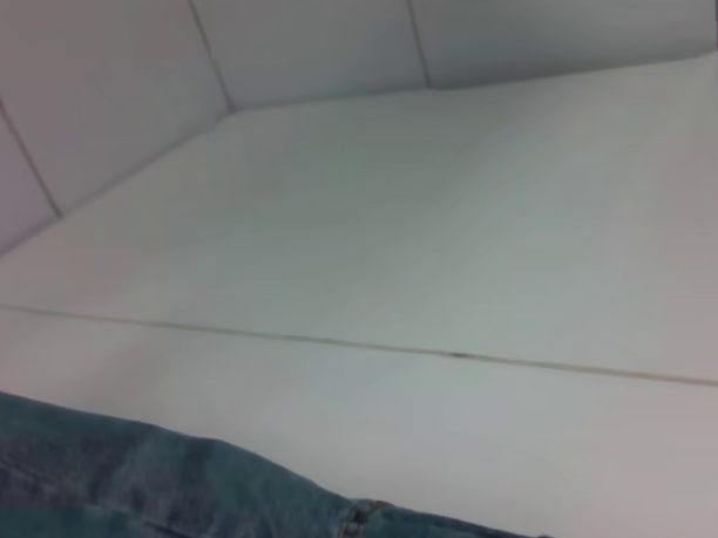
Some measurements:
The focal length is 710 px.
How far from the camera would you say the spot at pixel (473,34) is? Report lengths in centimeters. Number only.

93.5

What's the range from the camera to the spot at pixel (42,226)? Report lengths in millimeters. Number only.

966

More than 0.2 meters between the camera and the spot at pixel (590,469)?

Yep.

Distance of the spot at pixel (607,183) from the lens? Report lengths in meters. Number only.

0.628

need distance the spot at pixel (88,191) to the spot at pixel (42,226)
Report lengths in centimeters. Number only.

8.2

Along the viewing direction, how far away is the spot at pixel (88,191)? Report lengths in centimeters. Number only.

101.4

